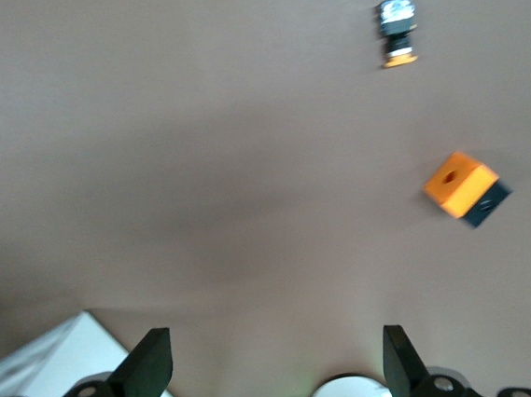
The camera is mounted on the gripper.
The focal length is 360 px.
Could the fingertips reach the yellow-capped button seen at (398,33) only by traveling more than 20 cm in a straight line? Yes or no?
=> yes
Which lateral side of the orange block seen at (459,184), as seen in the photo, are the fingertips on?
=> left
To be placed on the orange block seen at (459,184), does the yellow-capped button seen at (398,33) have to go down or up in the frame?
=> down
